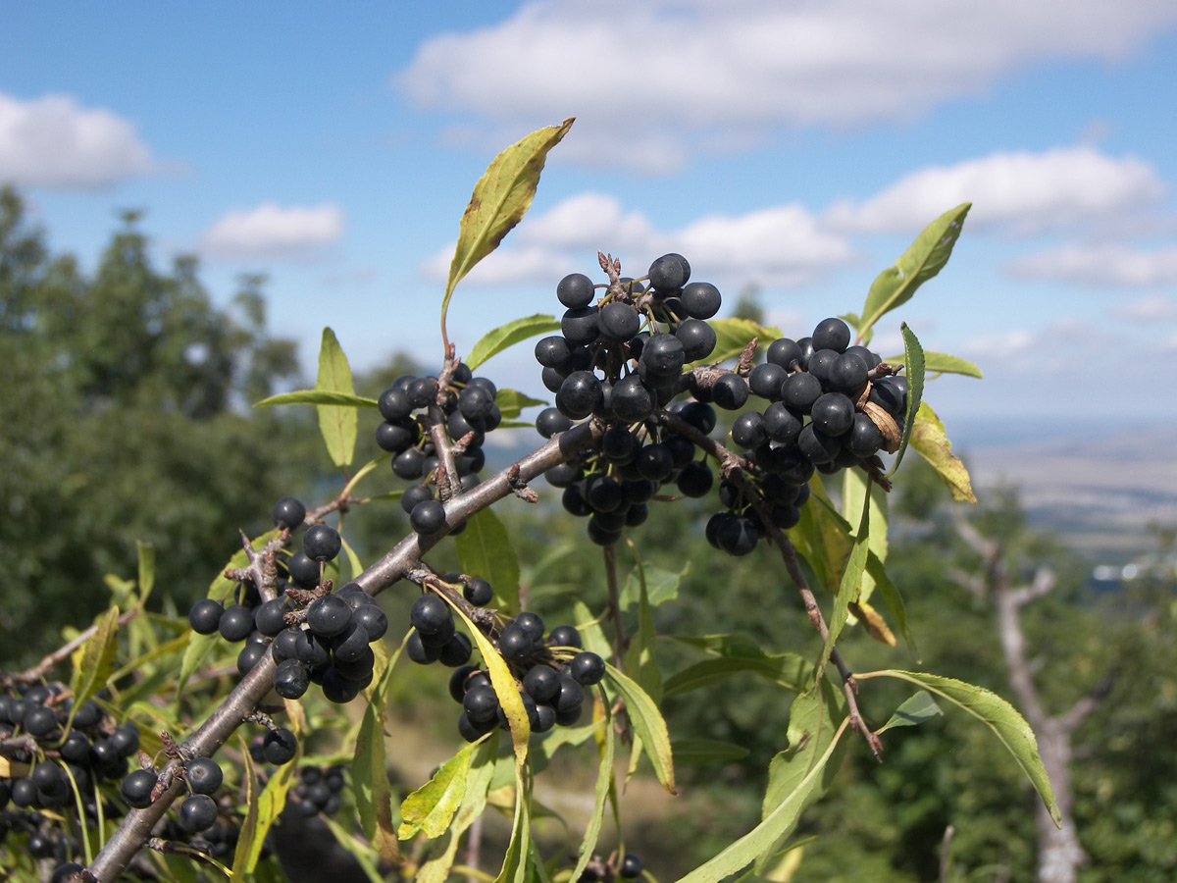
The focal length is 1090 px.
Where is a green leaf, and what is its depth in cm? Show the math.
Pixel: (376, 766)
Opposite edges: (378, 658), (381, 854)
Span in pixels = √((381 - 378)² + (854 - 658)²) = 196 px
Actual span ≈ 3.6 cm
Depth = focal length × actual span / span in pixels = 1090 × 3.6 / 196 = 20.0 cm
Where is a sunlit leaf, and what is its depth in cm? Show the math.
Pixel: (500, 201)
Opposite edges: (441, 326), (566, 119)
Span in pixels = √((566 - 441)² + (326 - 119)²) = 242 px
Actual span ≈ 4.3 cm
Depth = focal length × actual span / span in pixels = 1090 × 4.3 / 242 = 19.4 cm
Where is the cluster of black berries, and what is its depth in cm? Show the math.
Pixel: (645, 389)
Opposite edges: (542, 378), (895, 435)
Span in pixels = √((895 - 542)² + (435 - 378)²) = 358 px
Actual span ≈ 6.1 cm
Depth = focal length × actual span / span in pixels = 1090 × 6.1 / 358 = 18.6 cm
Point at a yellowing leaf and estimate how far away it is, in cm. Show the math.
Pixel: (941, 453)
Opposite edges: (919, 405), (969, 501)
Span in pixels = √((969 - 919)² + (501 - 405)²) = 108 px
Actual span ≈ 1.8 cm
Depth = focal length × actual span / span in pixels = 1090 × 1.8 / 108 = 18.2 cm
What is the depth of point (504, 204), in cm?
19.2
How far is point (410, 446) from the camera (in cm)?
22.5
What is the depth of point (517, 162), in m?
0.187
